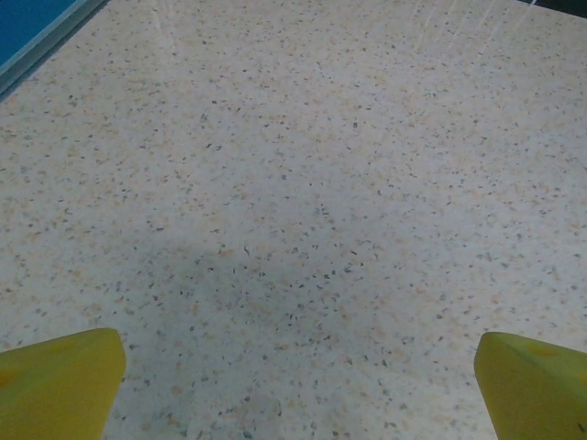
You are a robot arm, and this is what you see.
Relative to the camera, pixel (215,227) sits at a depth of 0.199 m.
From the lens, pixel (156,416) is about 0.151 m away.
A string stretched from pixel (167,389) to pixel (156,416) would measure 0.011 m.
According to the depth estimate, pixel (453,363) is 0.175 m from the camera.
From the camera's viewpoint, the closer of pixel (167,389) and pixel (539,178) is pixel (167,389).
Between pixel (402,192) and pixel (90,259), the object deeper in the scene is pixel (402,192).
